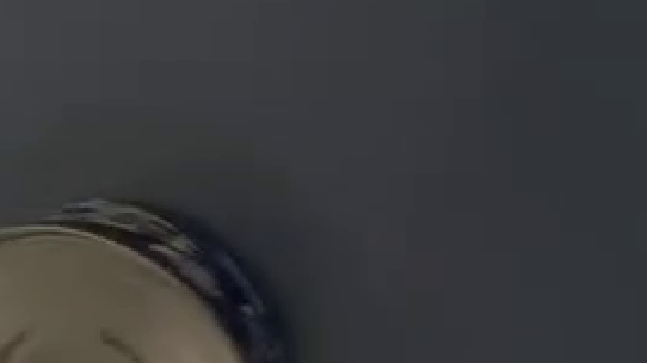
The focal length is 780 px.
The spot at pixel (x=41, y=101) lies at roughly 0.177 m from the camera.
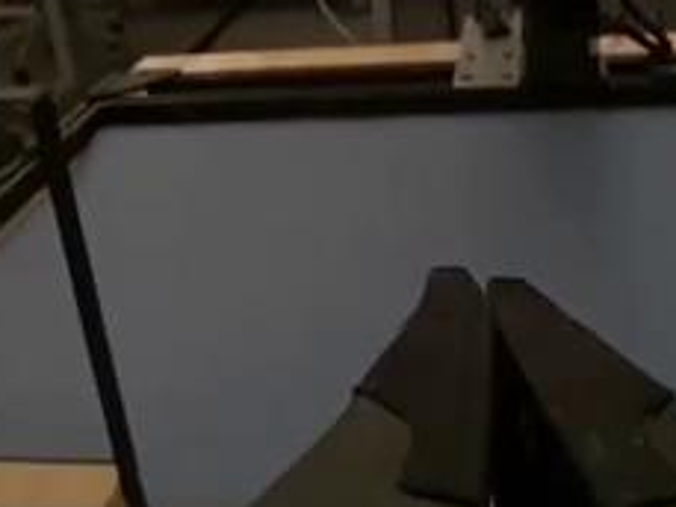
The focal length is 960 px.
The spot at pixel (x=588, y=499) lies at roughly 0.067 m from the camera.
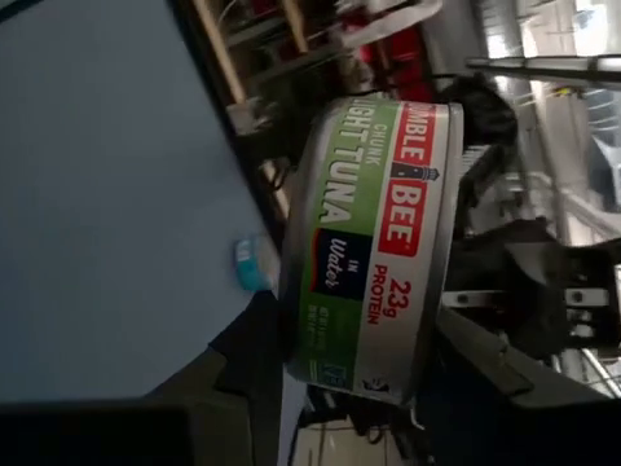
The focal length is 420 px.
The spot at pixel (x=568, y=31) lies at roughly 3.724 m from the camera.
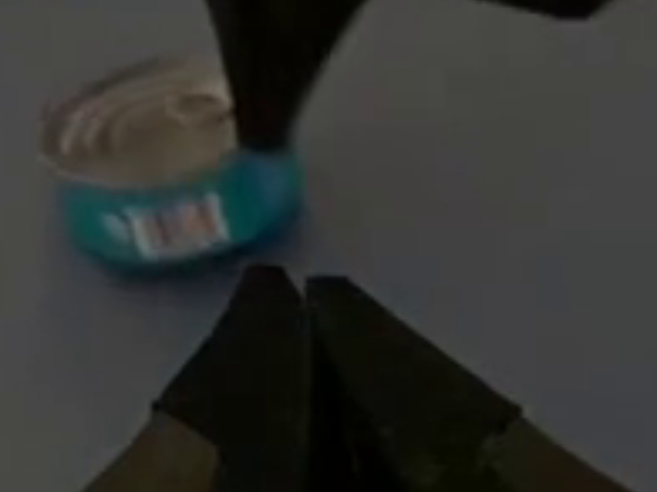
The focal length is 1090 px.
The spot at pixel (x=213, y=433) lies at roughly 0.073 m from the camera.
